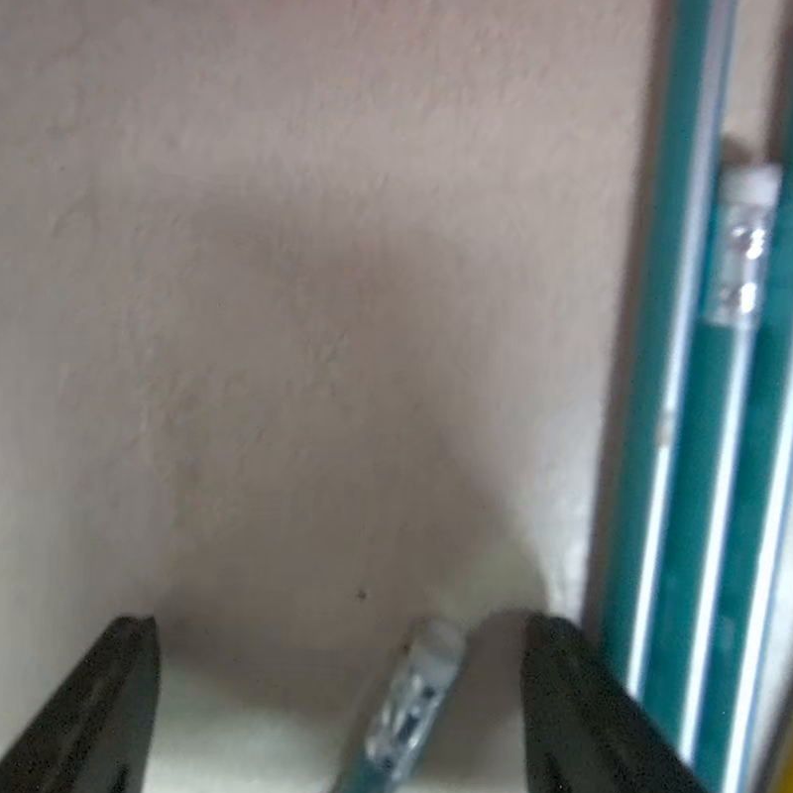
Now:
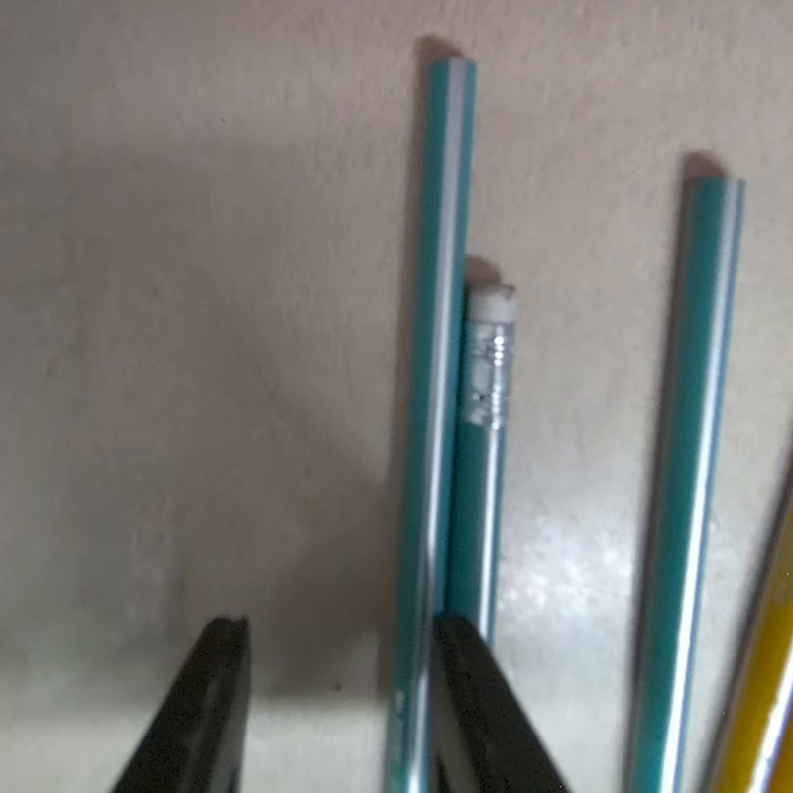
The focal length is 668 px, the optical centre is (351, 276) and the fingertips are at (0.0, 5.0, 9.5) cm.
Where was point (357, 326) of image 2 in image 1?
[395, 189]
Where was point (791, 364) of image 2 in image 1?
out of view
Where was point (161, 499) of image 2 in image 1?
[173, 376]
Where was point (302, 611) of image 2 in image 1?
[326, 508]
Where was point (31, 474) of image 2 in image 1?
[36, 344]
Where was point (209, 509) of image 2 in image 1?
[226, 389]
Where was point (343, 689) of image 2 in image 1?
[367, 599]
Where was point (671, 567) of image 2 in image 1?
[754, 482]
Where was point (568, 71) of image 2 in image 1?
out of view
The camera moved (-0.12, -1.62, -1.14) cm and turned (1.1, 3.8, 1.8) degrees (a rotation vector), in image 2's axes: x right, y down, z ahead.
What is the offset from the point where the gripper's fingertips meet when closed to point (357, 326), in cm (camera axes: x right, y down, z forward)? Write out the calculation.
In image 1: (395, 189)
Lens distortion: small
Corrected for the turn = (395, 189) rotated by (-1.1, -3.8, -1.8) degrees = (348, 202)
Disparity in y = 202 - 326 = -124 px
Pixels from centre = 202 - 276 = -74 px
Depth = (focal length × move down - pixels from centre × move ahead) / disparity = (668 × (-1.62) - (-74) × (-1.14)) / (-124) = (-1082.16 - 84.36) / (-124) = -1166.52 / (-124) = 9.4 cm
Right of the camera = (x - centre x) × depth / focal length = (357 - 351) × 9.4 / 668 = 0.1 cm
Down from the camera = (y - centre y) × depth / focal length = (326 - 276) × 9.4 / 668 = 0.7 cm
From the fingertips = (right, down, depth) - fingertips = (0.1, 0.7, 9.4) - (0.0, 5.0, 9.5) = (0.1, -4.3, -0.1) cm
If I closed now, would that point be between the fingertips? no
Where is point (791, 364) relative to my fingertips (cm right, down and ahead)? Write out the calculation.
In image 1: out of view, so can't triangulate
Estimated depth ≈ 10.1 cm
Right of the camera = (x - centre x) × depth / focal length = (791 - 351) × 10.1 / 668 = 6.7 cm
Down from the camera = (y - centre y) × depth / focal length = (364 - 276) × 10.1 / 668 = 1.3 cm
From the fingertips = (right, down, depth) - fingertips = (6.7, 1.3, 10.1) - (0.0, 5.0, 9.5) = (6.7, -3.7, 0.6) cm
If I closed now, would that point be between the fingertips? no
